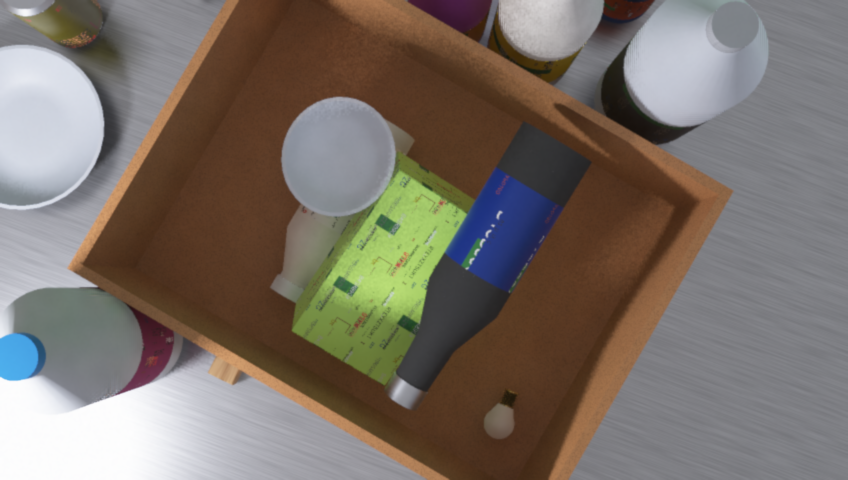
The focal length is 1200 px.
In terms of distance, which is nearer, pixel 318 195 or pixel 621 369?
pixel 621 369

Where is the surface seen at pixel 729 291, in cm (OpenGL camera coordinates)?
(27.1, -4.6, -106.0)

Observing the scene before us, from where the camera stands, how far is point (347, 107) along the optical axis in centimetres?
95.0

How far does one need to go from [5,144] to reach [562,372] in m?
0.53

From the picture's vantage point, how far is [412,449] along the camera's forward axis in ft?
3.05

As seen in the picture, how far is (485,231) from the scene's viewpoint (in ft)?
2.89

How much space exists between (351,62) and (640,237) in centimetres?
30.0

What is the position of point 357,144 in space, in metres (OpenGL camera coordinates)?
(-0.053, 0.076, -0.958)

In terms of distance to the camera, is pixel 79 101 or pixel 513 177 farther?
pixel 79 101

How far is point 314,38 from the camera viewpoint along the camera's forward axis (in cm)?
106.5

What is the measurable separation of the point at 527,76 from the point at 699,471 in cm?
39.8

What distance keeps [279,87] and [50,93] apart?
7.99 inches

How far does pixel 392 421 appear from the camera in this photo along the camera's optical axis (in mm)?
1031

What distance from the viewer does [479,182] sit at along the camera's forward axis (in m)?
1.06

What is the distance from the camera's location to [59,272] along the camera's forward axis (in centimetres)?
105.9

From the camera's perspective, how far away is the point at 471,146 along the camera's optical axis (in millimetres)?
1061

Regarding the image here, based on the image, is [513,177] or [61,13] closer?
[513,177]
